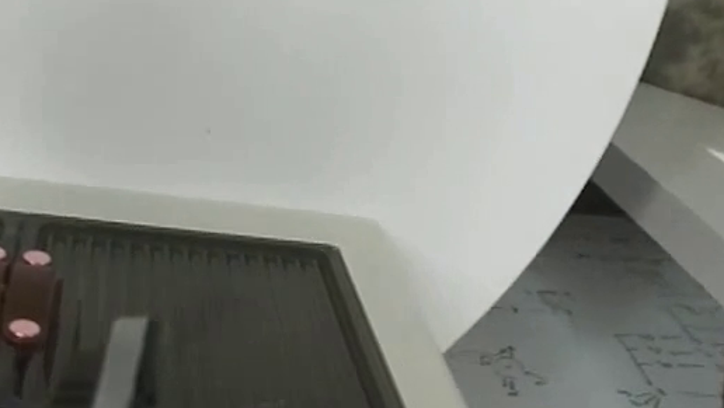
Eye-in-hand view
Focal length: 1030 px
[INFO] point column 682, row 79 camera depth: 156.4 centimetres
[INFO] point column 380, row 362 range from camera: 52.8 centimetres
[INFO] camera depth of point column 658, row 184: 99.0 centimetres
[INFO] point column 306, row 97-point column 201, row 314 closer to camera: Point column 201, row 314
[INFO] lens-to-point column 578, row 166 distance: 72.5 centimetres
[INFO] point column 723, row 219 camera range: 94.0 centimetres
